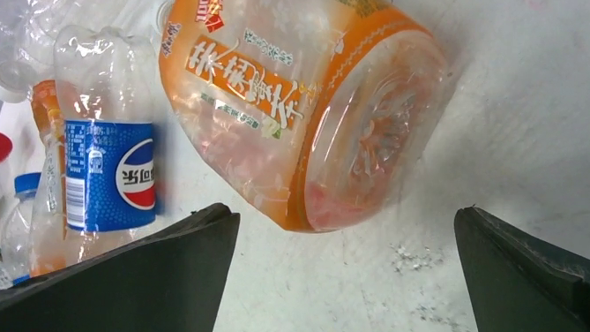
do i go right to grab the blue cap?
No
do i go right to grab the bottle near (x=104, y=60)?
No
Tell me how far into the scene the blue cap sits, measured from the camera. Report lengths in cm. Round it. Reply in plain English.
The estimated depth of the blue cap from the camera is 35 centimeters.
How far forward of the tool tip is the bottle near (x=104, y=60), along the tool axis in cm? Round it. Reply in plain English.
The bottle near (x=104, y=60) lies ahead of the gripper tips, along the gripper axis, by 14 centimeters.
